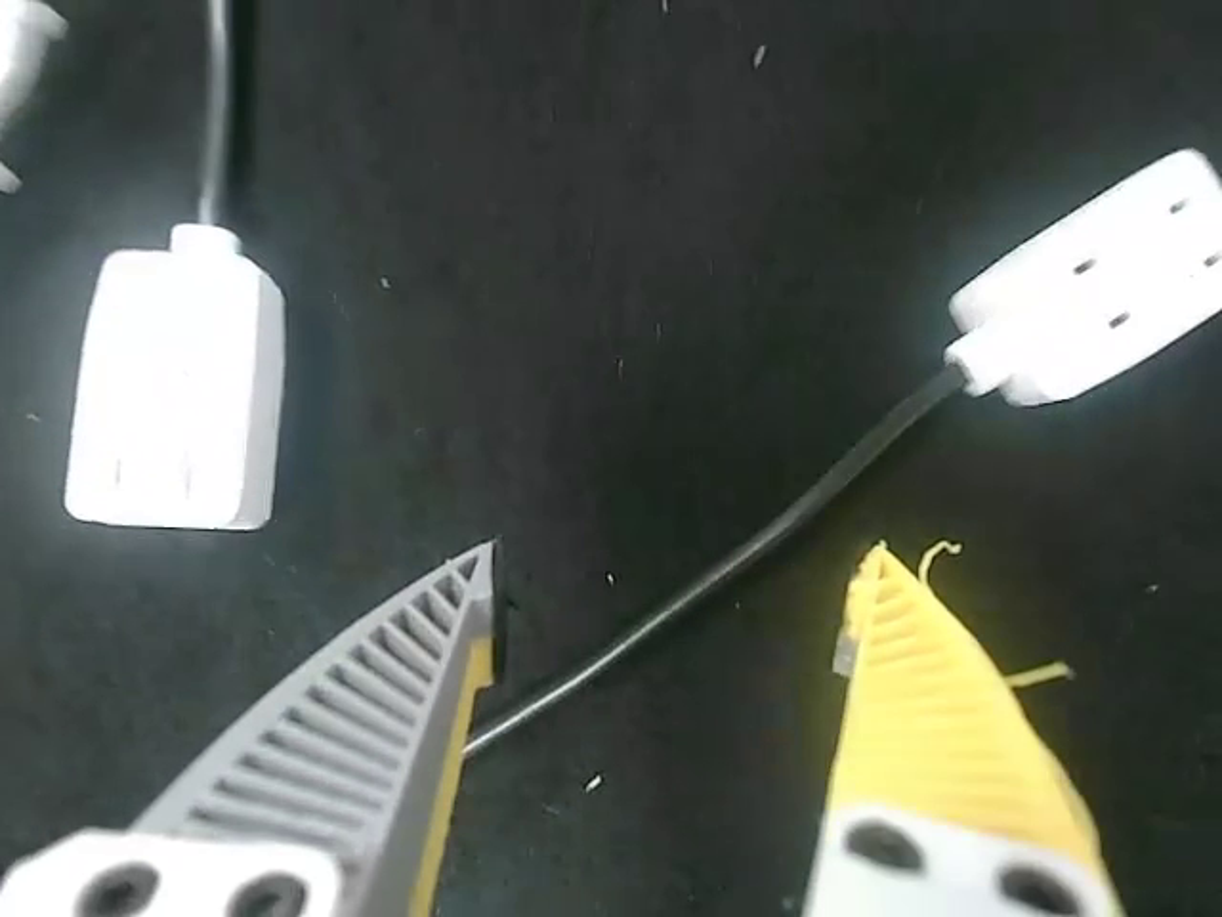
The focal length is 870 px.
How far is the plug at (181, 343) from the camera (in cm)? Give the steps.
Physical size ≈ 5.9 cm
Opposite edges: (166, 527), (192, 224)
Size in the image = √((192 - 166)² + (527 - 224)²) = 304 px
Depth = focal length · physical size / size in the image = 870 · 5.9 / 304 = 16.9 cm
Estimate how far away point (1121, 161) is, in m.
0.191
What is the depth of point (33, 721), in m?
0.167
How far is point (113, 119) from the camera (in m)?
0.183
